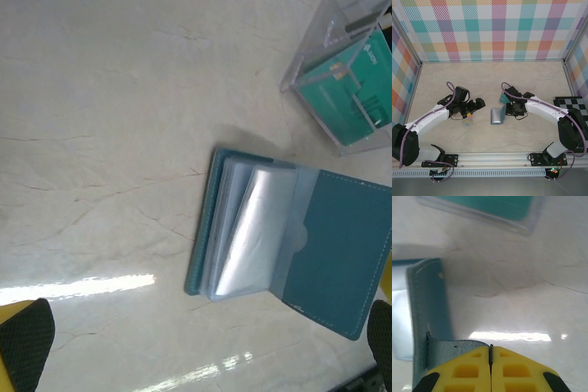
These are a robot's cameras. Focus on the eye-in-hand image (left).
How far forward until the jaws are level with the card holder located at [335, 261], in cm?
10.6 centimetres
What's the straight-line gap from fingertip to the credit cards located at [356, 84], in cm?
21.0 centimetres
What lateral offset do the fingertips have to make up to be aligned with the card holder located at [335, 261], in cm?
right 8.5 centimetres
